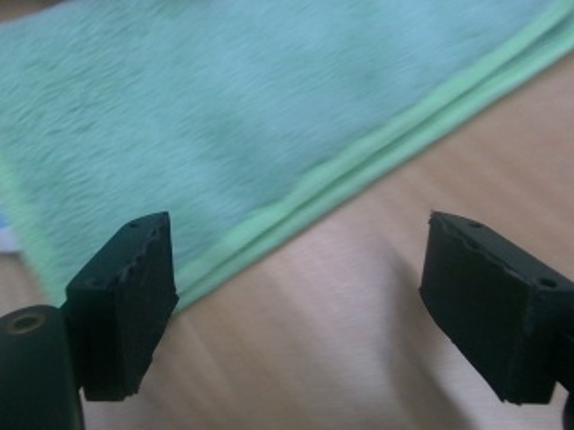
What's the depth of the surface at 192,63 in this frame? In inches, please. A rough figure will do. 6 in
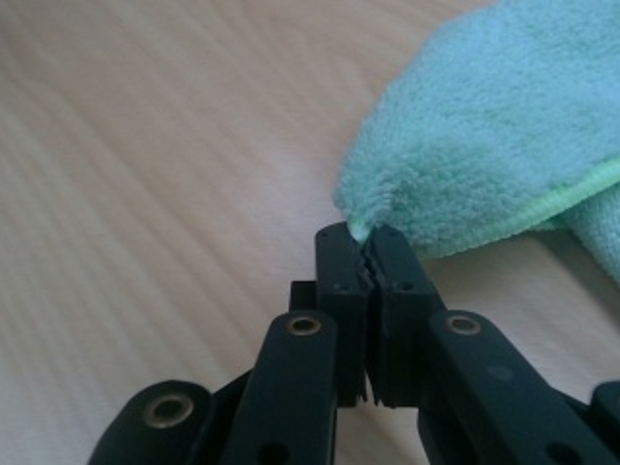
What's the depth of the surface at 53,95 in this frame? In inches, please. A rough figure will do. 8 in
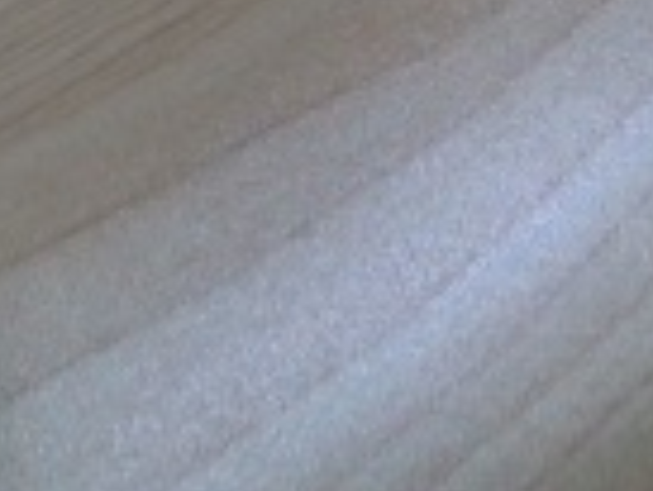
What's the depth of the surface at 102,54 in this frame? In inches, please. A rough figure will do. 5 in
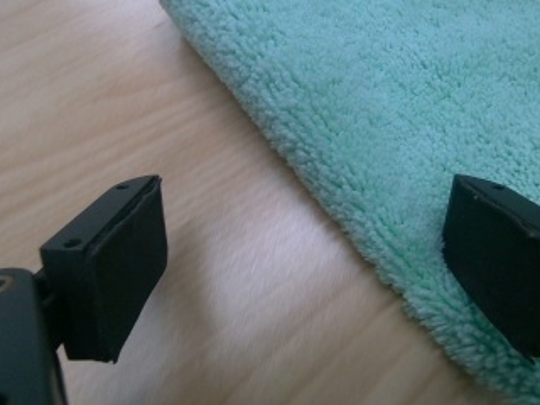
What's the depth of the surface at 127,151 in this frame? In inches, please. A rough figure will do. 5 in
